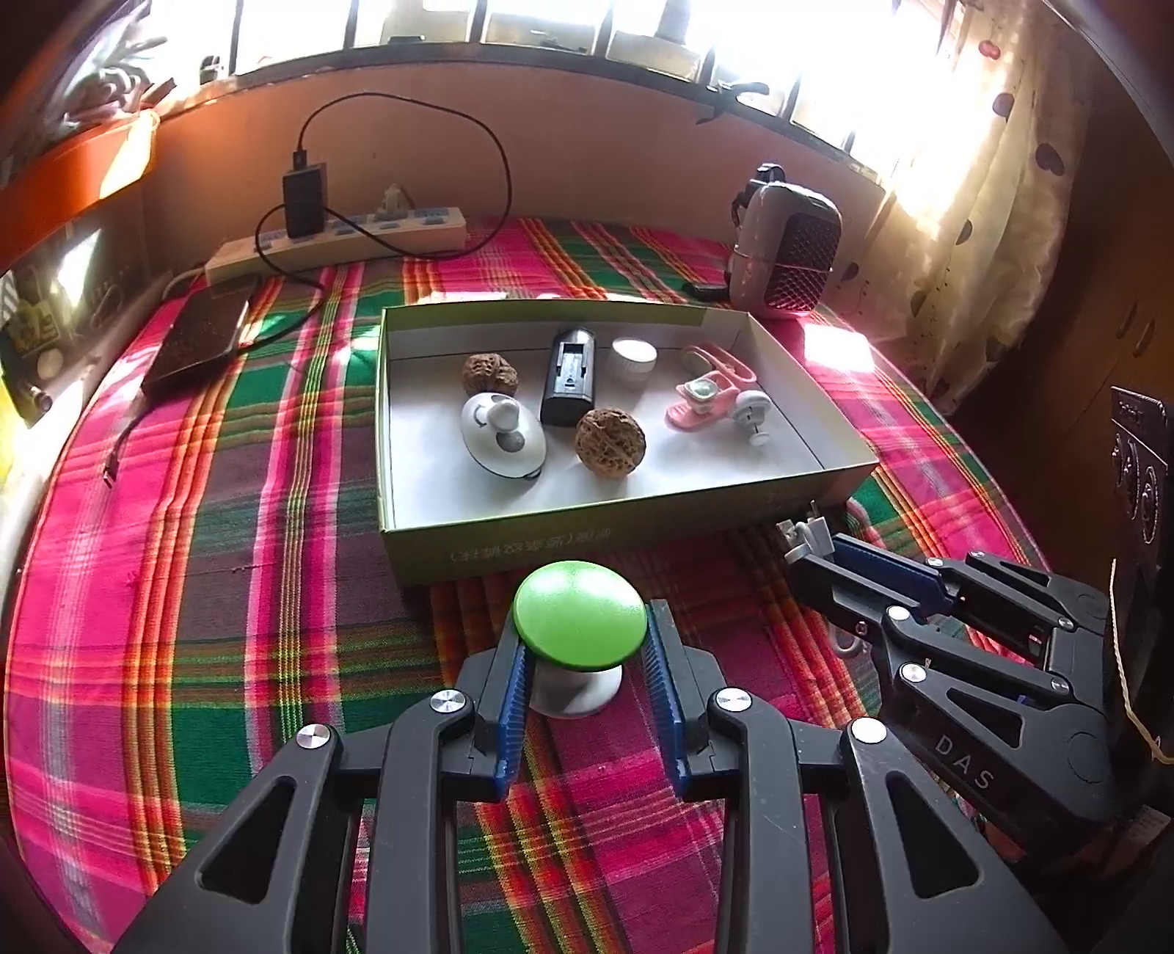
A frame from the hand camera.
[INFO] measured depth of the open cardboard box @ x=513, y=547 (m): 0.155
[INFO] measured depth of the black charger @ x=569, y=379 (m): 0.217
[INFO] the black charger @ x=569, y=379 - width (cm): 2.3
